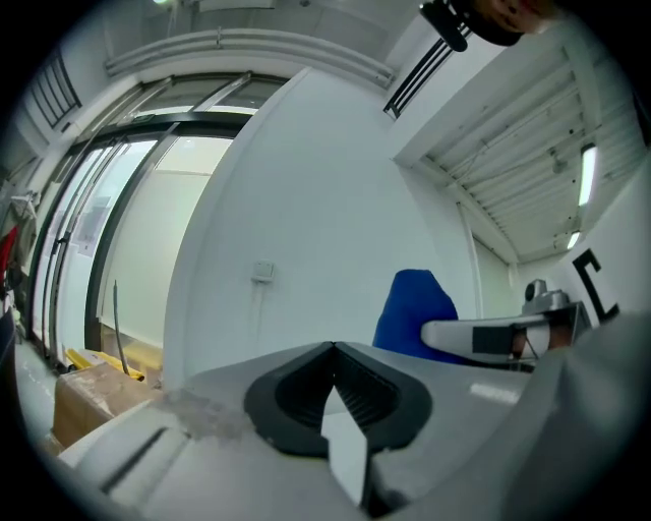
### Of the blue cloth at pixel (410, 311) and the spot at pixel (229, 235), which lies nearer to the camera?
The blue cloth at pixel (410, 311) is closer.

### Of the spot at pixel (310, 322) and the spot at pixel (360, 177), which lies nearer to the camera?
The spot at pixel (310, 322) is closer.

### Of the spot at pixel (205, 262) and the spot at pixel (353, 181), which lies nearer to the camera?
The spot at pixel (205, 262) is closer.

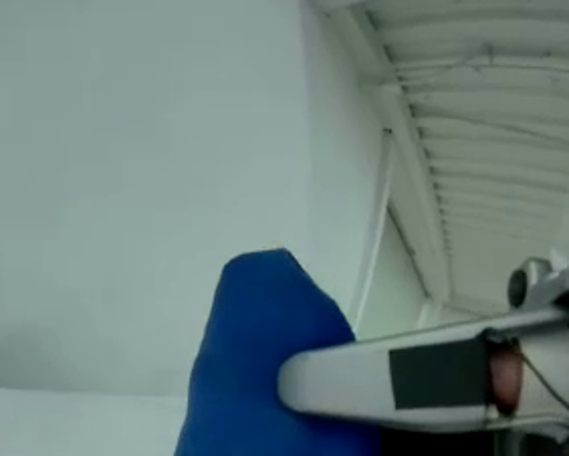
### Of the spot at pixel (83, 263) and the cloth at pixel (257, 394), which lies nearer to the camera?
The cloth at pixel (257, 394) is closer.

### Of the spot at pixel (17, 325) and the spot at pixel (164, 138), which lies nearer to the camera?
The spot at pixel (17, 325) is closer.

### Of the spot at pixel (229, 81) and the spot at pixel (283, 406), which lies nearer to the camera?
The spot at pixel (283, 406) is closer.

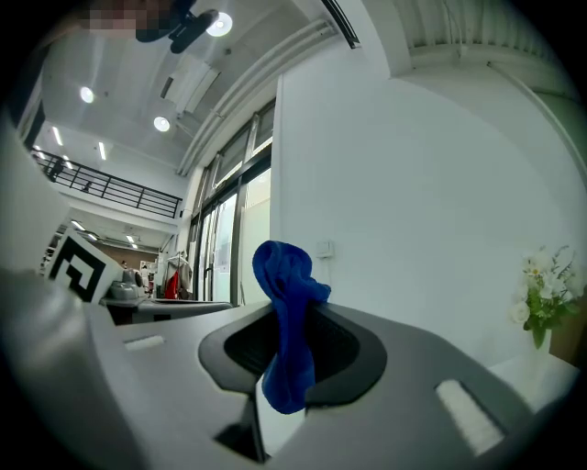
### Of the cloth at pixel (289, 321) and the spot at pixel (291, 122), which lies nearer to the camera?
The cloth at pixel (289, 321) is closer.

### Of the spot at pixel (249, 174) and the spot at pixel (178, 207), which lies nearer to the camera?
The spot at pixel (249, 174) is closer.

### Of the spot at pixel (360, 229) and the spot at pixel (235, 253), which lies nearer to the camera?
The spot at pixel (360, 229) is closer.

